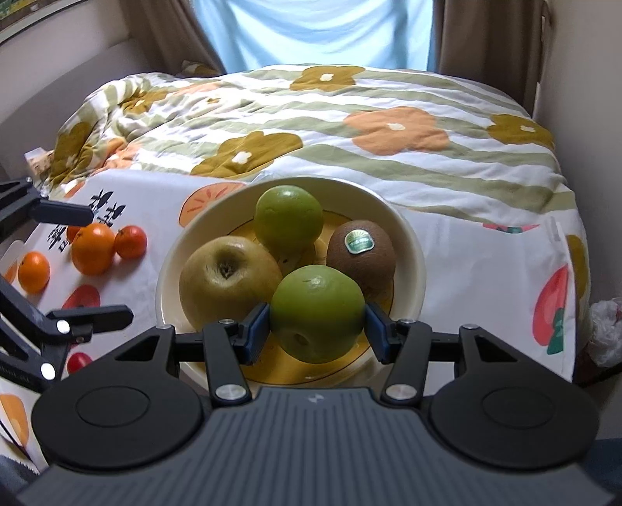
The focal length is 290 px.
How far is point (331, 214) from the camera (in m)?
0.268
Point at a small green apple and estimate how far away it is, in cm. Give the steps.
Location: (288, 222)
Edges: (253, 219), (323, 219)
Size in pixels = 323 - 253 = 70 px
Actual size ≈ 5.6 cm
Depth = focal length * actual size / size in pixels = 290 * 5.6 / 70 = 23.2 cm
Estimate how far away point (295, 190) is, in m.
0.226
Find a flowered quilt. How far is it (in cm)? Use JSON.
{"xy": [443, 144], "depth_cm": 65.5}
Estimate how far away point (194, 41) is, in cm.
131.2
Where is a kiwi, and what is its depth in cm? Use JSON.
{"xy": [372, 267], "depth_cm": 18.8}
